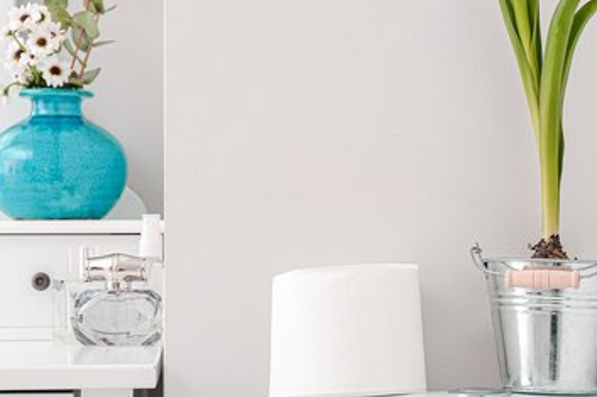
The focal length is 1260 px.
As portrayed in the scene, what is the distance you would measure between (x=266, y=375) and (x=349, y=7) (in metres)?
0.38

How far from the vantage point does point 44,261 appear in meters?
1.67

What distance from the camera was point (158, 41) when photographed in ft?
6.21

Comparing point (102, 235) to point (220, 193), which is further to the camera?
point (102, 235)

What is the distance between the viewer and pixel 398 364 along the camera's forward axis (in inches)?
46.8

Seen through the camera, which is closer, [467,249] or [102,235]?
[467,249]

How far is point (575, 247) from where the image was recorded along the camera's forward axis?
1.27 metres

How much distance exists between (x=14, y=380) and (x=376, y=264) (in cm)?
36

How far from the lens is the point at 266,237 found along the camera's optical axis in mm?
1279

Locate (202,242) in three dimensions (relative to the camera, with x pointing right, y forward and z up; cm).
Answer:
(-10, 128, -4)

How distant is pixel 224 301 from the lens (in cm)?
128

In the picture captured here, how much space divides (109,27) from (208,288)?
2.39 ft

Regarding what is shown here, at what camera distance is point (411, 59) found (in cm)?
128

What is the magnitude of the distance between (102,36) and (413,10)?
738 millimetres

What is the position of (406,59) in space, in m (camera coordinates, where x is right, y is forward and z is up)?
(0.11, 1.28, 0.14)

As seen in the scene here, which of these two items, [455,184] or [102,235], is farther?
[102,235]

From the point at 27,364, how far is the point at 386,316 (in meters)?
0.35

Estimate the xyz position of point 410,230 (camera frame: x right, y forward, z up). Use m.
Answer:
(0.11, 1.28, -0.03)

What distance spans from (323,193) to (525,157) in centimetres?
21

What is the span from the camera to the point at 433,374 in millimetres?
1284

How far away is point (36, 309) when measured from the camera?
166 centimetres
